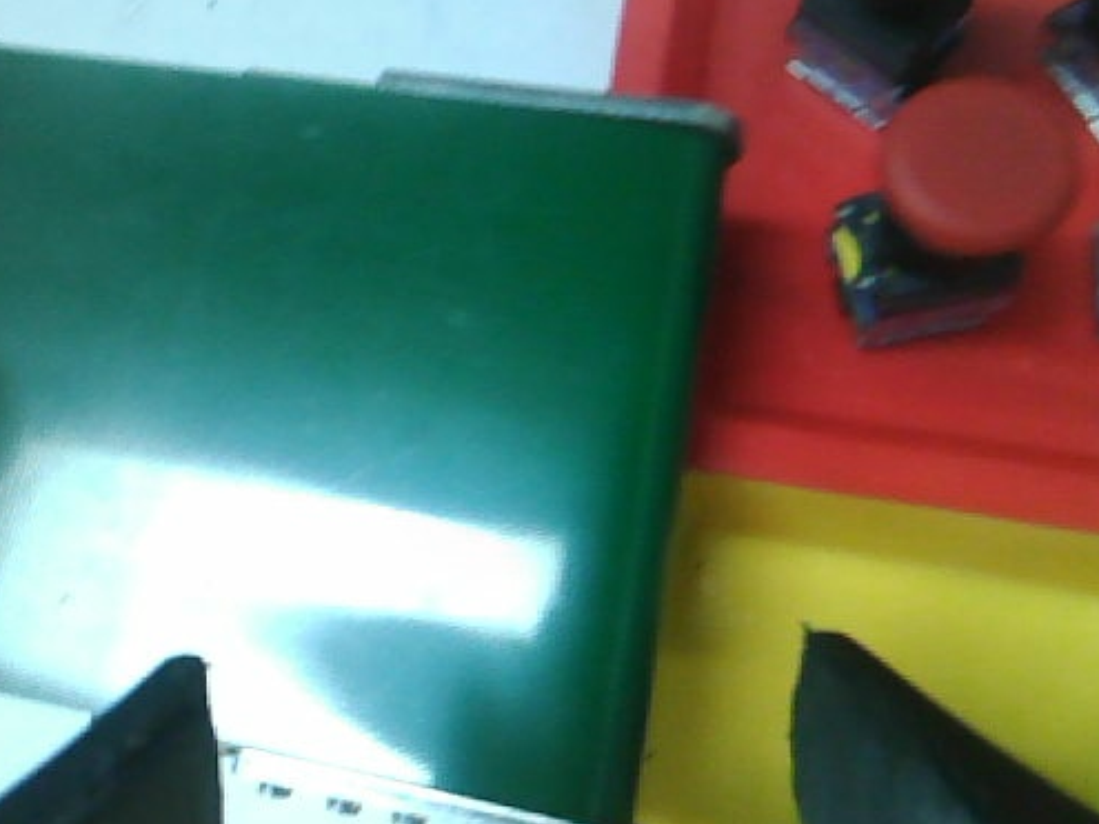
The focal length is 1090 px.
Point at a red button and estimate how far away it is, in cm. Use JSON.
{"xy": [977, 161], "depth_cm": 21.7}
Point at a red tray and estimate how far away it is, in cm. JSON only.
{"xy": [1031, 420], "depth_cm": 27.6}
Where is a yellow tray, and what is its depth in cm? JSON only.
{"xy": [1066, 642], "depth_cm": 26.8}
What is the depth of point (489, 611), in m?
0.221
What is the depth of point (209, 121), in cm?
24.9
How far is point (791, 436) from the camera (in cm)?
25.4
